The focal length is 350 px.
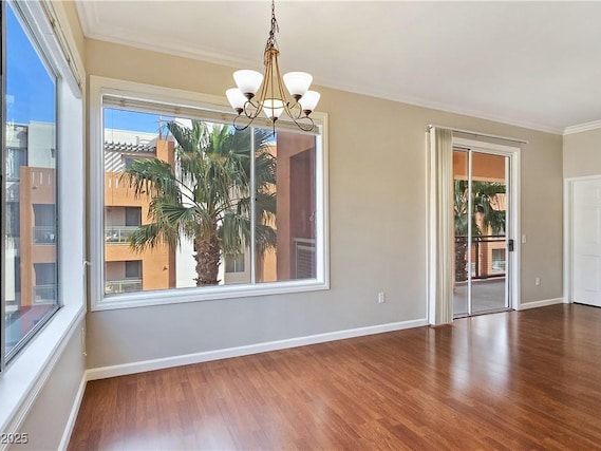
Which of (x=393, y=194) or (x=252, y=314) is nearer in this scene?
(x=252, y=314)

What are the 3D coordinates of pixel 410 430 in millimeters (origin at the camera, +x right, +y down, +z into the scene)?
(694, 1295, 2221)

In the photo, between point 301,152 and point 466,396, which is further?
point 301,152

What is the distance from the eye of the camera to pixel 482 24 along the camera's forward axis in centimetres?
278

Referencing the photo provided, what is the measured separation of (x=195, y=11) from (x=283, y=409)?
300 centimetres

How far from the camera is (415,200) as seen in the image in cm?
449

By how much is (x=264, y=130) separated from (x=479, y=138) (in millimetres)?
3155

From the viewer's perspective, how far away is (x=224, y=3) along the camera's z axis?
258cm

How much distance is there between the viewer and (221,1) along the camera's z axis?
2.55 m

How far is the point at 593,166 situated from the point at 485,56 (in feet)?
11.9

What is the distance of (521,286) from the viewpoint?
538 centimetres

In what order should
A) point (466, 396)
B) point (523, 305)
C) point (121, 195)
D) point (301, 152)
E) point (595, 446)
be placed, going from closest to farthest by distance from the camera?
point (595, 446), point (466, 396), point (121, 195), point (301, 152), point (523, 305)

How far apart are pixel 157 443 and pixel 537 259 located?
581 cm

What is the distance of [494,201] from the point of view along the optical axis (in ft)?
17.4

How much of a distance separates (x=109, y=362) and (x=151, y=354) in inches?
13.0

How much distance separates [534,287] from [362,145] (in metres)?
3.81

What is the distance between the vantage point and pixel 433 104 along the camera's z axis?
4.55 metres

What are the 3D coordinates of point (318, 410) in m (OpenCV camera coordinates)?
(0.13, 1.30, 2.48)

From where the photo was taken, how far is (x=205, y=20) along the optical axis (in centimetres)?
281

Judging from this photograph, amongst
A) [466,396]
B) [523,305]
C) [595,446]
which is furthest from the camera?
[523,305]

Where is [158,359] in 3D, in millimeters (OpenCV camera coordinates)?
(-1274, 1210, 3207)

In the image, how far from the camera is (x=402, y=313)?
4.42m

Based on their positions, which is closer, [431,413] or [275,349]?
[431,413]
